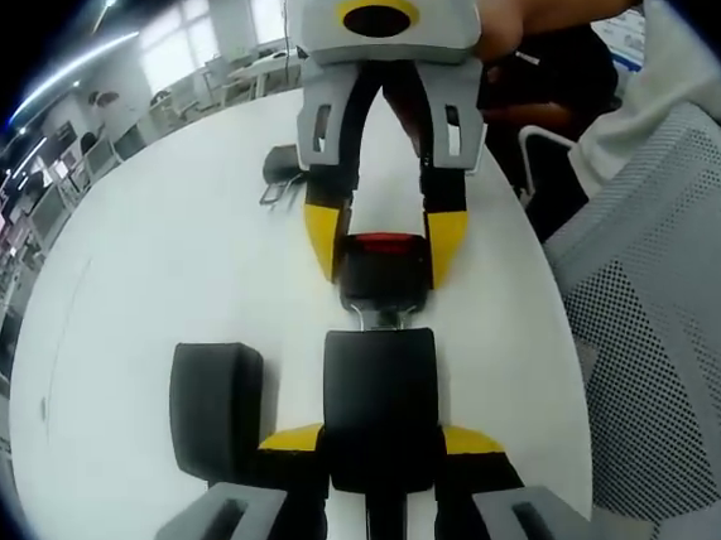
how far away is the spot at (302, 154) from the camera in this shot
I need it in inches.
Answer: 5.4in
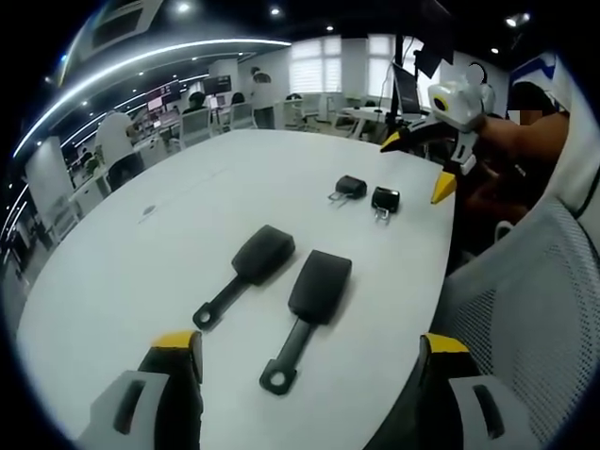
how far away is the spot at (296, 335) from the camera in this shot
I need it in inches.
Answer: 6.7in
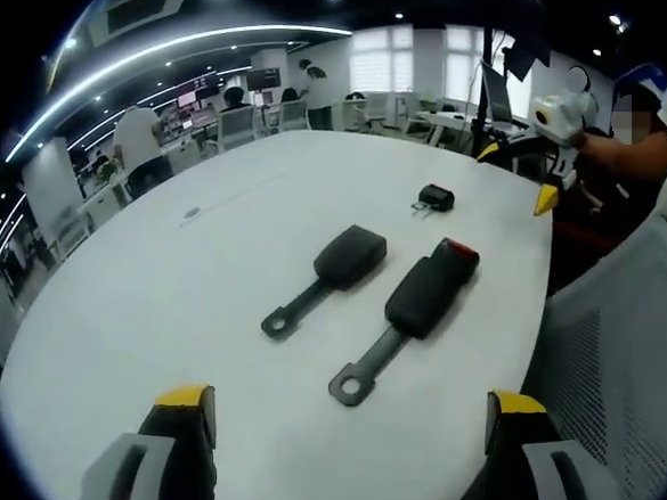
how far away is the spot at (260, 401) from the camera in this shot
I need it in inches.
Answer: 6.2in
